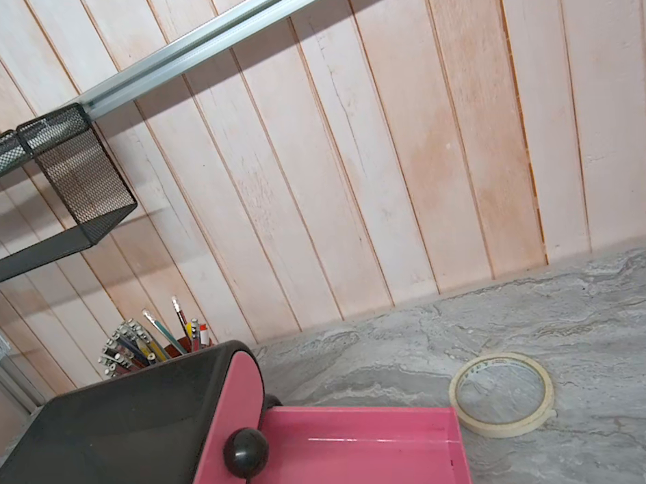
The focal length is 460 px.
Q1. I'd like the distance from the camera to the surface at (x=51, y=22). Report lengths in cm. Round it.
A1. 57 centimetres

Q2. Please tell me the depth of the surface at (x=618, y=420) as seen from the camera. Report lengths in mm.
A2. 381 millimetres

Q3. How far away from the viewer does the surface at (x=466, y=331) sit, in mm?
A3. 541 millimetres

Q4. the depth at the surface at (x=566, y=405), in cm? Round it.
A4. 41 centimetres

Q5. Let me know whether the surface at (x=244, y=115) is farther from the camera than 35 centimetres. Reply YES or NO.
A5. YES

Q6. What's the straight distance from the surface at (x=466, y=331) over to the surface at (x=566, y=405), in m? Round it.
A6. 0.14 metres

